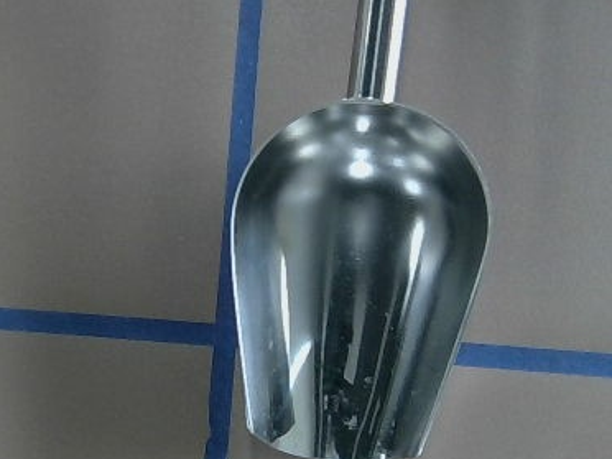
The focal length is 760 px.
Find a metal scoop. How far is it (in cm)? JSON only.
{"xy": [361, 211], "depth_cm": 29.6}
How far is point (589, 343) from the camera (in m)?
0.317
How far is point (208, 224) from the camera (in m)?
0.338
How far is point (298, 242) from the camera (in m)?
0.302
